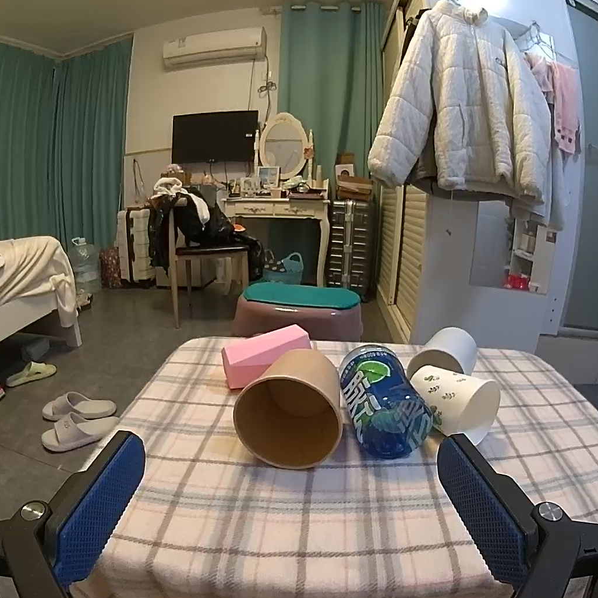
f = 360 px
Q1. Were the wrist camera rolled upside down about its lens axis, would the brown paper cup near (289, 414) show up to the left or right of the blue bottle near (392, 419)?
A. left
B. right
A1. B. right

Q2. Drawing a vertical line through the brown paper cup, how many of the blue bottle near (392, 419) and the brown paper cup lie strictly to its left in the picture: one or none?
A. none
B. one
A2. A. none

